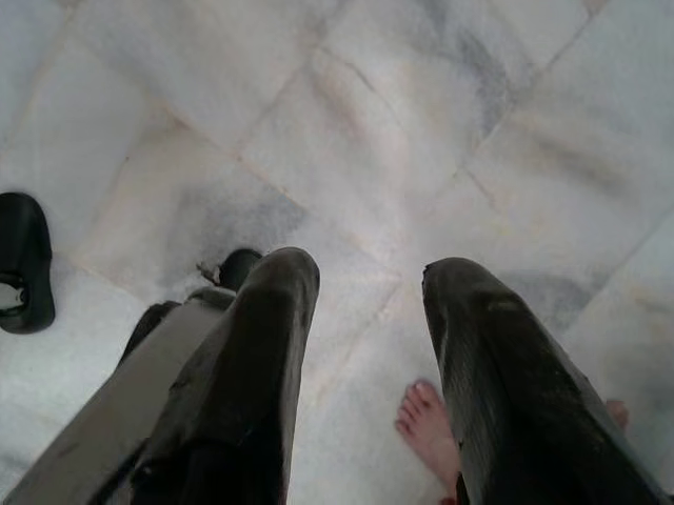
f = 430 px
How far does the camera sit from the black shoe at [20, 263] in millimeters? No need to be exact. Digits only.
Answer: 558
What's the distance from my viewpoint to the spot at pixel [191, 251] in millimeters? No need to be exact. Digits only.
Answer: 634
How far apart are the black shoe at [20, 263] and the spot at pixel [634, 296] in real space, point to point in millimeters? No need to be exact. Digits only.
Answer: 992
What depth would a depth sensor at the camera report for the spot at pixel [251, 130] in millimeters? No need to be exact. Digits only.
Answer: 625
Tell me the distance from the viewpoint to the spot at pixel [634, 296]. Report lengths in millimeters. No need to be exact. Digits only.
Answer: 769
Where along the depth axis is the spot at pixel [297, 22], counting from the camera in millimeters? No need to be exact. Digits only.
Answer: 618
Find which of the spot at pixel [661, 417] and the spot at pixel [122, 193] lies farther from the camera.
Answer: spot at pixel [661, 417]
